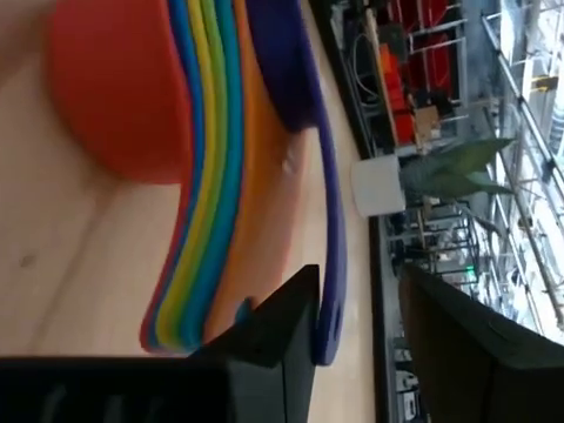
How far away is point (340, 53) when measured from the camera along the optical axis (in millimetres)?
559

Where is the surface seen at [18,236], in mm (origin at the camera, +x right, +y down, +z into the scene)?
(-74, 7, 115)

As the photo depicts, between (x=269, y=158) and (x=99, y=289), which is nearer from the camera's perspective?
(x=269, y=158)

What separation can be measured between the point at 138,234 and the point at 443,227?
4.246m

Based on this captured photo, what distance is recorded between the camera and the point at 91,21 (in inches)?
4.73

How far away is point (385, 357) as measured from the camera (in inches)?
21.44

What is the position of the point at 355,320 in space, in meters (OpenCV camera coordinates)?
(0.092, 0.136, 0.468)

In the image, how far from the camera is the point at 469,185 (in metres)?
0.533

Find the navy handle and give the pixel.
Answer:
[331, 235]

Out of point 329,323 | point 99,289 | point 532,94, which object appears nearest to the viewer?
point 329,323

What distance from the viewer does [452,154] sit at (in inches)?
21.26

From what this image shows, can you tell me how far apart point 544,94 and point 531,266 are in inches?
69.42

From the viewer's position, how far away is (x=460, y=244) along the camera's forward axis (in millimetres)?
3903

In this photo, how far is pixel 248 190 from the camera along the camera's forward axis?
10.6cm

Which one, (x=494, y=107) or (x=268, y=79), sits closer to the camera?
(x=268, y=79)

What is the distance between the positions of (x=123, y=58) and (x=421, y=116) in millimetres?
3724

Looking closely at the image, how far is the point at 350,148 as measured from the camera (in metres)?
0.629

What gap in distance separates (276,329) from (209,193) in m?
0.047
